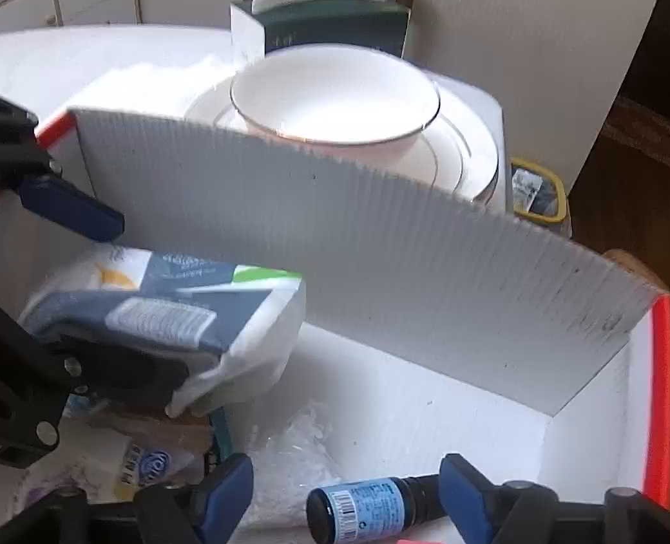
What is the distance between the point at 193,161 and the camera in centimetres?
20.5

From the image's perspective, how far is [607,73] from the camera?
3.103ft

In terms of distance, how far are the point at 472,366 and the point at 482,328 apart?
0.030 metres

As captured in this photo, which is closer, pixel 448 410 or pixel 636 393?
pixel 636 393

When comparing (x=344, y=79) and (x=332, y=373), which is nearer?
(x=332, y=373)

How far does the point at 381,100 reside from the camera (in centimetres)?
27.9

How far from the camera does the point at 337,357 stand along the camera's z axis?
0.807ft

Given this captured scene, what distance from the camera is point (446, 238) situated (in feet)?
0.597

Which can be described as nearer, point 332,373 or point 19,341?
point 19,341

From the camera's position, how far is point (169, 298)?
162mm

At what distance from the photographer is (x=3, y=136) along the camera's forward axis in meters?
0.152

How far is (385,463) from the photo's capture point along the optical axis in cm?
21.1

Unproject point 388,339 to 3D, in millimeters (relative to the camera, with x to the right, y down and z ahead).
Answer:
(27, 34, 241)

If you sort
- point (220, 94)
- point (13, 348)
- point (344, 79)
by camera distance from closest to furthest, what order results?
point (13, 348) → point (344, 79) → point (220, 94)

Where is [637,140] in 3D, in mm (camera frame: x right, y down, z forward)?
(1485, -725, 2001)

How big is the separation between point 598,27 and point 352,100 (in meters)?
0.954

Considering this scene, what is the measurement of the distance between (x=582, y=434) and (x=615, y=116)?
8.251ft

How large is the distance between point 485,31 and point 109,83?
0.892 metres

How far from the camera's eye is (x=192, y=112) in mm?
306

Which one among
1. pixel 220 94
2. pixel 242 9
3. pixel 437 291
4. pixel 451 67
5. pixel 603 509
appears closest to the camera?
pixel 603 509

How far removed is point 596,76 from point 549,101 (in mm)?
144

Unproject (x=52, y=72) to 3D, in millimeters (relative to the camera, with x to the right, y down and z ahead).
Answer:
(-338, -257, 475)

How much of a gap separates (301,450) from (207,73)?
14.89 inches
